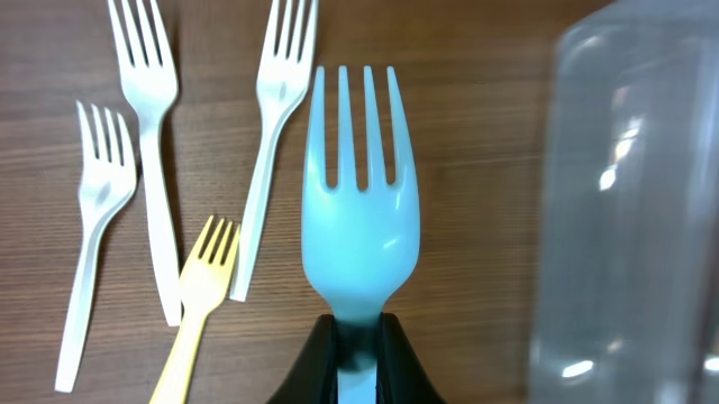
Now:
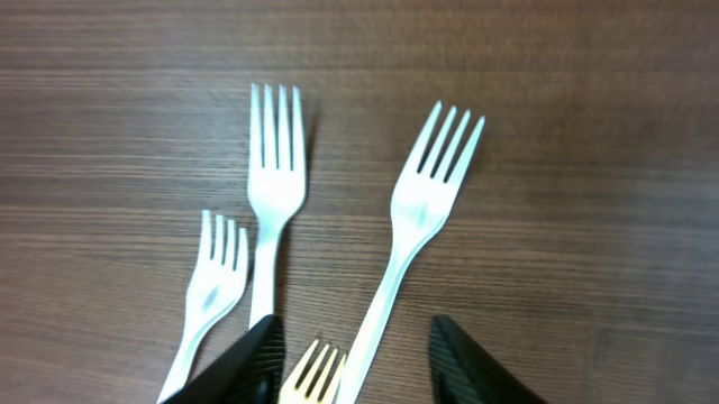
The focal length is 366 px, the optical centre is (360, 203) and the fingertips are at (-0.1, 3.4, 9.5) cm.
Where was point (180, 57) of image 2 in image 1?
out of view
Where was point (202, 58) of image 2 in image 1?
out of view
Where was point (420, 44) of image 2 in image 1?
out of view
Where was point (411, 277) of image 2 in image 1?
[284, 149]
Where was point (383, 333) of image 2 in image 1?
[268, 201]
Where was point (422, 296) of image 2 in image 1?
[296, 165]
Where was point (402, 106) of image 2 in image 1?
out of view
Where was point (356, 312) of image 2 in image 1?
[243, 187]
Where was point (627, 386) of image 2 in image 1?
[457, 209]
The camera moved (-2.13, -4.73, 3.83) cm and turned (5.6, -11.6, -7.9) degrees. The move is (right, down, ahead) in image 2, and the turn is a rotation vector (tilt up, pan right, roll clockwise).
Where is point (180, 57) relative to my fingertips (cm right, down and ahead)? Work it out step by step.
In image 1: out of view, so can't triangulate
Estimated depth ≈ 18.2 cm
Right of the camera ≈ -9.1 cm
Down from the camera ≈ -7.3 cm
Offset = (right, down, depth) - fingertips = (-9.1, -7.3, 18.2) - (-0.1, 3.4, 9.5) = (-9.0, -10.7, 8.7) cm
Between the fingers? no
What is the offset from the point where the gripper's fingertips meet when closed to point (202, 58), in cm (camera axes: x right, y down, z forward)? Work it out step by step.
In image 1: out of view, so can't triangulate
Estimated depth ≈ 18.0 cm
Right of the camera = (x - centre x) · depth / focal length = (202 - 360) · 18.0 / 366 = -7.8 cm
Down from the camera = (y - centre y) · depth / focal length = (58 - 203) · 18.0 / 366 = -7.1 cm
Offset = (right, down, depth) - fingertips = (-7.8, -7.1, 18.0) - (-0.1, 3.4, 9.5) = (-7.7, -10.5, 8.5) cm
Between the fingers? no
